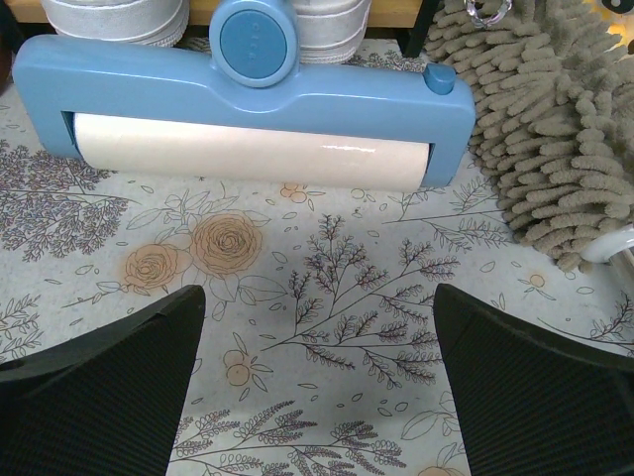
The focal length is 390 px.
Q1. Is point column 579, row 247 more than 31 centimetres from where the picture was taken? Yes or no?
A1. No

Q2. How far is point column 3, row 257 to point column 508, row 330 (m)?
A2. Around 0.229 metres.

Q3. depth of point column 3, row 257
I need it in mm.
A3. That's 193 millimetres.

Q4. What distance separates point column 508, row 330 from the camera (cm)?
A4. Approximately 9.3 centimetres.

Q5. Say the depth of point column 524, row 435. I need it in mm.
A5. Point column 524, row 435 sits about 83 millimetres away.

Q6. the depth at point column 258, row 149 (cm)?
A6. Estimated at 19.8 centimetres.

